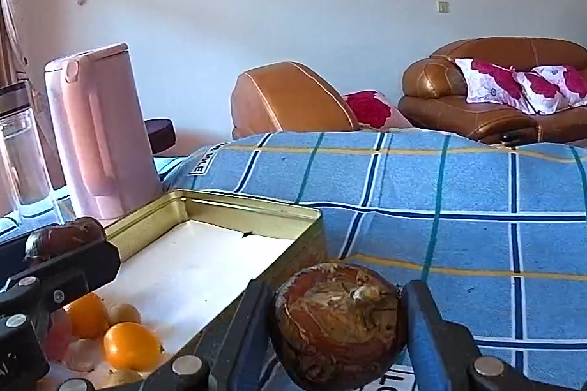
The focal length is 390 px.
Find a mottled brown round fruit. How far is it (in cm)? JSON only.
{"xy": [338, 330], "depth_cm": 10.0}
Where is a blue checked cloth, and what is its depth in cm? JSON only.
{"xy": [579, 266], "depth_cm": 28.5}
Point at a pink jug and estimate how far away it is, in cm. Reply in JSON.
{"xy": [111, 174], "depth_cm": 42.1}
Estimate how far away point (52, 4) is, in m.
1.837
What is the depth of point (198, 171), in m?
0.504
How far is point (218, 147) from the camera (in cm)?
52.8
